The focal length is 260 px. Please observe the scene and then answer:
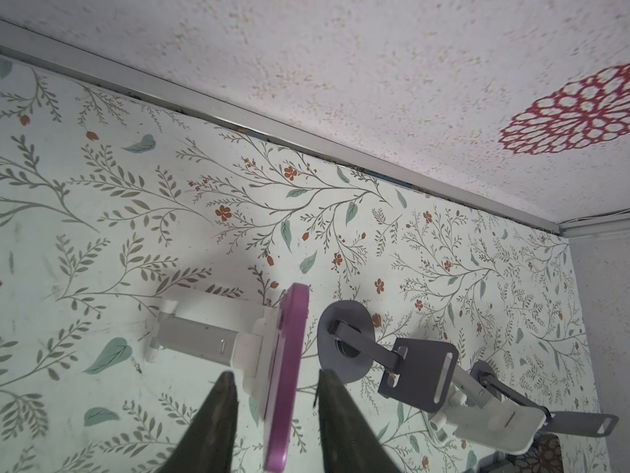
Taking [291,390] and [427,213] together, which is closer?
[291,390]

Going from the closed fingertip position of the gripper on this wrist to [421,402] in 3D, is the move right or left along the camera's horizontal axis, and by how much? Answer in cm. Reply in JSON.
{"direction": "right", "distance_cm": 10.0}

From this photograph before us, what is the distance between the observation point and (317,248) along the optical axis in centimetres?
30.7

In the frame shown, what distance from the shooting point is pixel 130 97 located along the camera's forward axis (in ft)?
0.74

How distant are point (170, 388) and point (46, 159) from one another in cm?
19.7

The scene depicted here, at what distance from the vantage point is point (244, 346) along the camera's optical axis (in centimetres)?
17.4

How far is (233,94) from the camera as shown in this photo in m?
0.29

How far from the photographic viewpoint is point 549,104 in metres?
0.34

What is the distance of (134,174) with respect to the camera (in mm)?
213

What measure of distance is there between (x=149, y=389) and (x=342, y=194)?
0.27 metres

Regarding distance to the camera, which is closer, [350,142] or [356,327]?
[356,327]

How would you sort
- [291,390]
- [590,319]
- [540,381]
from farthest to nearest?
1. [590,319]
2. [540,381]
3. [291,390]

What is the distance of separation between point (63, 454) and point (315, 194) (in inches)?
11.73

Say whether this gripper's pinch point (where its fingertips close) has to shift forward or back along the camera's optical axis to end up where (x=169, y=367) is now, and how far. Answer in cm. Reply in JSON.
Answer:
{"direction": "forward", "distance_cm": 11.2}

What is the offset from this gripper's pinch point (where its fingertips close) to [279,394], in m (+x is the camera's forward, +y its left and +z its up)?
(0.010, 0.001, -0.008)

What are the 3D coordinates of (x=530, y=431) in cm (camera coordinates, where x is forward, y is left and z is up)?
(28.6, -20.4, -17.5)

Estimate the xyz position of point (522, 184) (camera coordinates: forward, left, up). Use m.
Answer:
(0.541, -0.376, 0.090)

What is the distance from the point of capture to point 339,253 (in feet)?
1.06

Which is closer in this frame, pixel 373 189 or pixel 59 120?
pixel 59 120

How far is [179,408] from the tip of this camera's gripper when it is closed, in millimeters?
170

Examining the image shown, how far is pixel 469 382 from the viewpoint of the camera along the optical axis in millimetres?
321

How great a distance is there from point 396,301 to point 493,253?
10.28 inches

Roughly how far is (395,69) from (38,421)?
401 mm

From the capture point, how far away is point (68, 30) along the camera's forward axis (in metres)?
0.20

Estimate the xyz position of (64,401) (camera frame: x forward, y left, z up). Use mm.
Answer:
(166, 177, -110)

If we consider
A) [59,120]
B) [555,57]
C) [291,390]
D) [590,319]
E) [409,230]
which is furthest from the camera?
[590,319]

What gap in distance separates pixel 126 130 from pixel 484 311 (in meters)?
0.54
